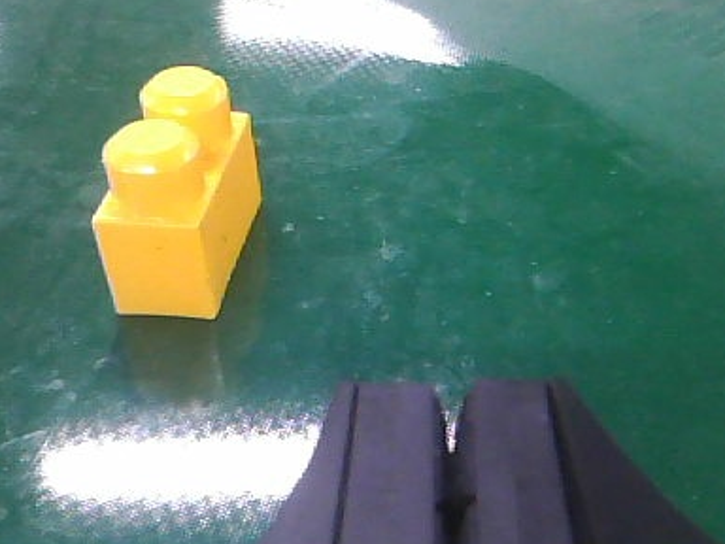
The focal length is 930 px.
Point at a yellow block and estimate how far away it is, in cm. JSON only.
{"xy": [180, 206], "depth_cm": 26.7}
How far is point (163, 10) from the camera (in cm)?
44.5
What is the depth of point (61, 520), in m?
0.23
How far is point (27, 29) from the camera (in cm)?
42.6
